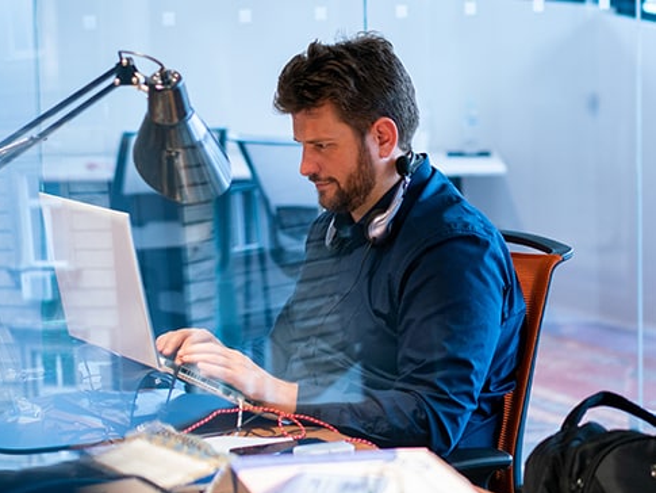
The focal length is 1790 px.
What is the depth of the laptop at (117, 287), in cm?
227.7
